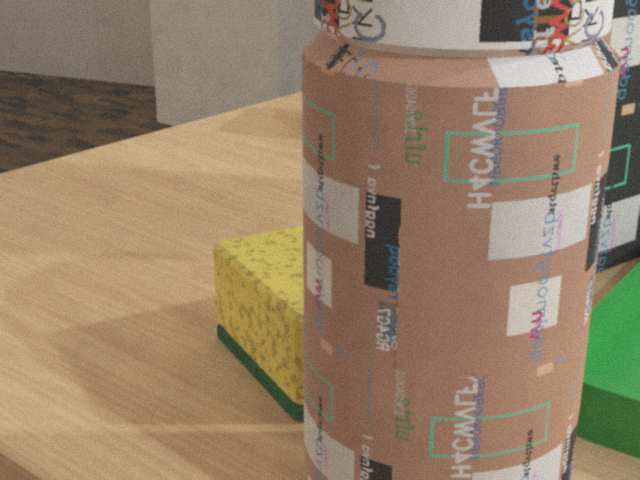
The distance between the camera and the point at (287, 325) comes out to 307 mm.
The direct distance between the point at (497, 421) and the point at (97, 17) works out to 4089 mm.
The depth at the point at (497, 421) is 227 mm.
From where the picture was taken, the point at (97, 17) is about 4079 mm away.
